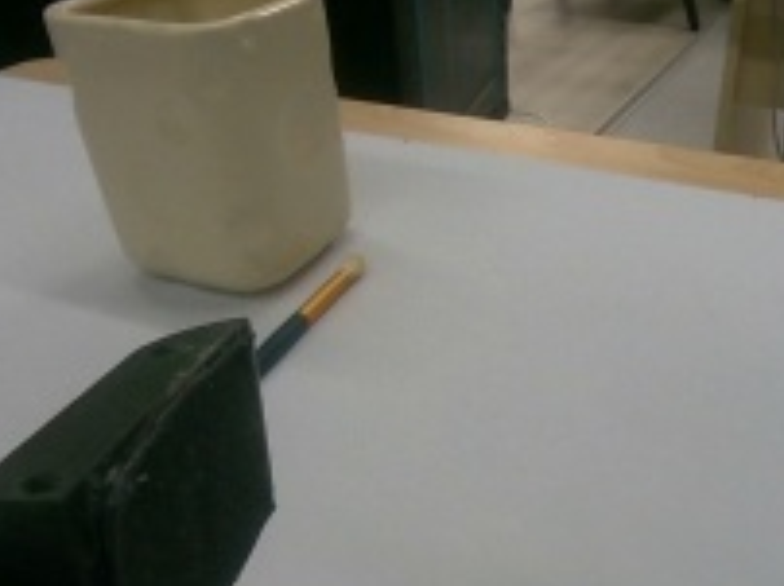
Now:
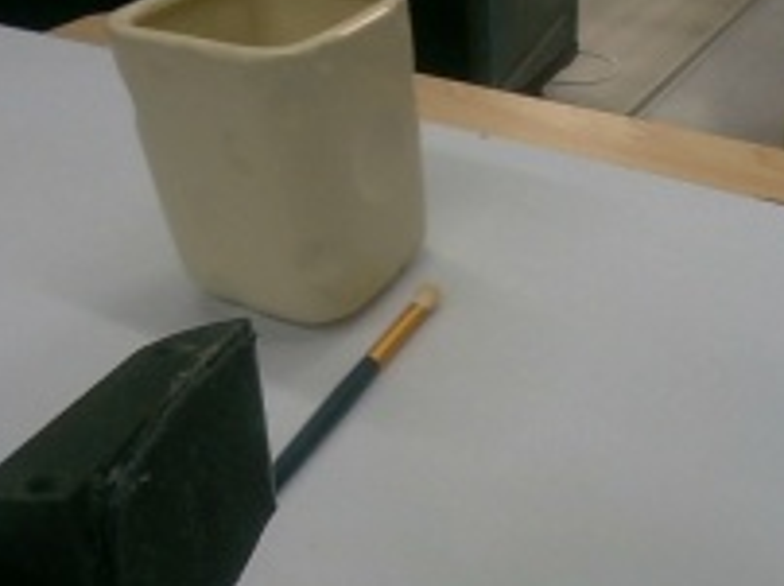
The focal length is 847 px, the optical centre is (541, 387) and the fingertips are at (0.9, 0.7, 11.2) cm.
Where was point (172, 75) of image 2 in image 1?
[107, 52]
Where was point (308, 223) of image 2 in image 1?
[236, 189]
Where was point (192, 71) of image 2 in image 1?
[124, 48]
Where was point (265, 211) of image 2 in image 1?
[196, 178]
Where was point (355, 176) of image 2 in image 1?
[279, 145]
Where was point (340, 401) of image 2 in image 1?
[271, 353]
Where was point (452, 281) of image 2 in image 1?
[377, 254]
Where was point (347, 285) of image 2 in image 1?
[275, 252]
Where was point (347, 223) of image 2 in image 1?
[272, 188]
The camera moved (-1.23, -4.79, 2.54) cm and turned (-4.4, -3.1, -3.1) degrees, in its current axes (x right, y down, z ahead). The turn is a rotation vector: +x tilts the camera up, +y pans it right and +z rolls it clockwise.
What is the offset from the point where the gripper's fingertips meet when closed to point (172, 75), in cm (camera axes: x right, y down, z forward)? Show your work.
Same point in image 1: (107, 52)
Lens distortion: small
With the camera's turn undone = (107, 52) rotated by (4.4, 3.1, 3.1) degrees = (170, -38)
Disparity in y = -38 − 75 = -113 px
Pixels from centre = -38 − 387 = -425 px
Depth = (focal length × move down − pixels from centre × move ahead) ÷ disparity = (847 × (-4.79) − (-425) × 2.54) ÷ (-113) = (-4057.13 − (-1079.5)) ÷ (-113) = -2977.63 ÷ (-113) = 26.4 cm
Right of the camera = (x − centre x) × depth ÷ focal length = (172 − 541) × 26.4 ÷ 847 = -11.5 cm
Down from the camera = (y − centre y) × depth ÷ focal length = (75 − 387) × 26.4 ÷ 847 = -9.7 cm
From the fingertips = (right, down, depth) − fingertips = (-11.5, -9.7, 26.4) − (0.9, 0.7, 11.2) = (-12.4, -10.4, 15.2) cm
Between the fingers? no
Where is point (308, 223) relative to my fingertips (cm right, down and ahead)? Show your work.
Same point in image 1: (236, 189)
Lens distortion: small
With the camera's turn undone = (236, 189) rotated by (4.4, 3.1, 3.1) degrees = (294, 108)
Disparity in y = 108 − 223 = -115 px
Pixels from centre = 108 − 387 = -279 px
Depth = (focal length × move down − pixels from centre × move ahead) ÷ disparity = (847 × (-4.79) − (-279) × 2.54) ÷ (-115) = (-4057.13 − (-708.66)) ÷ (-115) = -3348.47 ÷ (-115) = 29.1 cm
Right of the camera = (x − centre x) × depth ÷ focal length = (308 − 541) × 29.1 ÷ 847 = -8.0 cm
Down from the camera = (y − centre y) × depth ÷ focal length = (223 − 387) × 29.1 ÷ 847 = -5.6 cm
From the fingertips = (right, down, depth) − fingertips = (-8.0, -5.6, 29.1) − (0.9, 0.7, 11.2) = (-8.9, -6.3, 17.9) cm
Between the fingers? no
